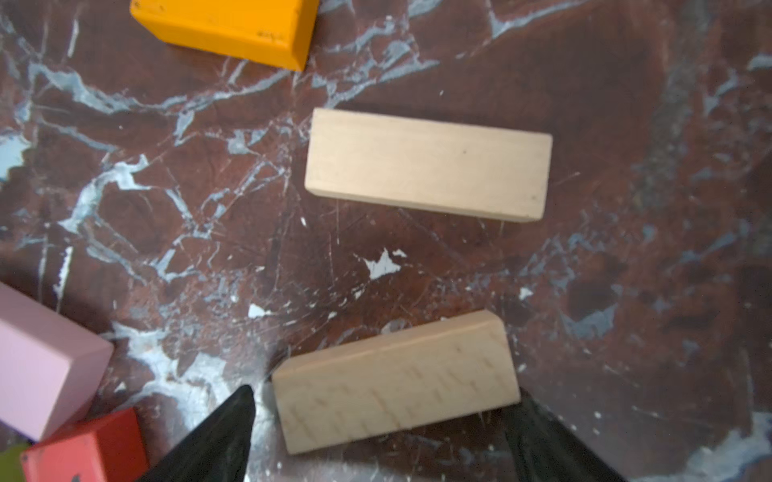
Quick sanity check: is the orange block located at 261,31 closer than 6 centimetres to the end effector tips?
no
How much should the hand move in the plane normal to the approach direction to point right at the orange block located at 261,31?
Go 3.6 centimetres left and 10.5 centimetres up.
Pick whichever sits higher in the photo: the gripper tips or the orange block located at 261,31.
In the photo, the orange block located at 261,31 appears higher than the gripper tips.
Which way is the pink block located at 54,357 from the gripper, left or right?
Left, as far as I can tell.
